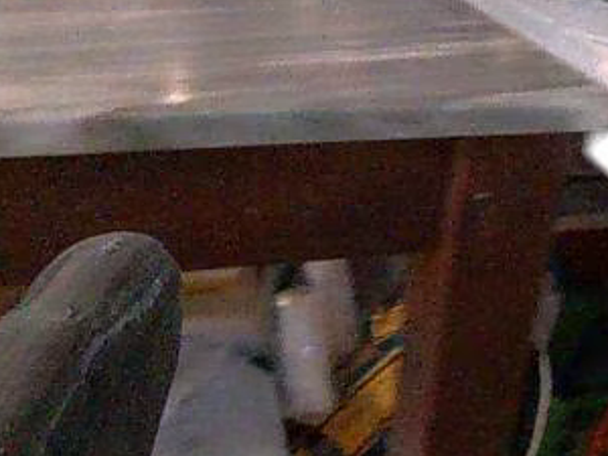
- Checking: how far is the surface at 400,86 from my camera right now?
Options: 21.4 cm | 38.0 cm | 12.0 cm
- 38.0 cm
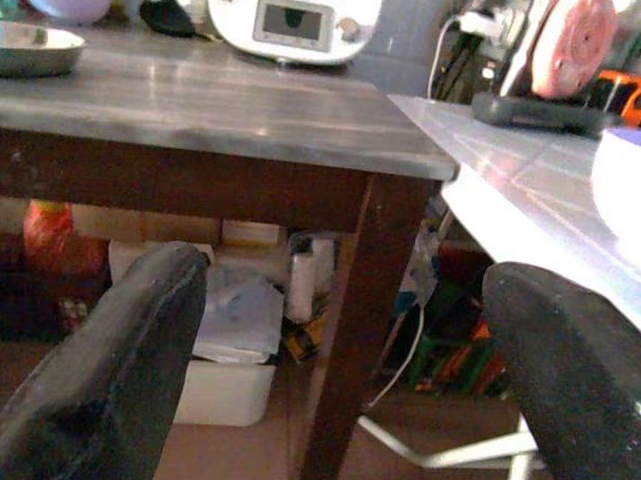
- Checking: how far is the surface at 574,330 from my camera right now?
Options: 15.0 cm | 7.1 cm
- 7.1 cm
